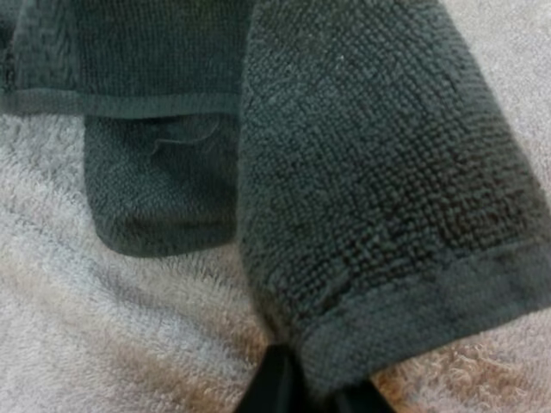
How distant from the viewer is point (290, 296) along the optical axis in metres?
0.110

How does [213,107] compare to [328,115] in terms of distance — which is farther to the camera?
[213,107]

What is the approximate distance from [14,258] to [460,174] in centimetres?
17.4

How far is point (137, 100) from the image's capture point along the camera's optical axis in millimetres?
200

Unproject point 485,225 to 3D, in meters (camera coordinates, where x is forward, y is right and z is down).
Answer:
(0.105, 0.041, 0.002)

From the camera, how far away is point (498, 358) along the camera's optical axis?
0.217 metres

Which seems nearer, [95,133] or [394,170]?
[394,170]

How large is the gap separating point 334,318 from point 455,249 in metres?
0.028

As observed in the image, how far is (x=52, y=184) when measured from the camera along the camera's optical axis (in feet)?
0.678

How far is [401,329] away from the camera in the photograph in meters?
0.100

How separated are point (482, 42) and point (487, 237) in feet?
0.508

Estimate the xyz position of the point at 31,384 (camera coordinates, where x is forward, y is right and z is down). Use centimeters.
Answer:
(20.2, -9.6, 6.5)

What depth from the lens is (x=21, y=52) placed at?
19.7cm

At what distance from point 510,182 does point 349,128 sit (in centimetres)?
3.5

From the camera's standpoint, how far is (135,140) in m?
0.202

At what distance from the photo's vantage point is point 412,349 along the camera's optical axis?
0.325 feet

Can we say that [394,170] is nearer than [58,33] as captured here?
Yes
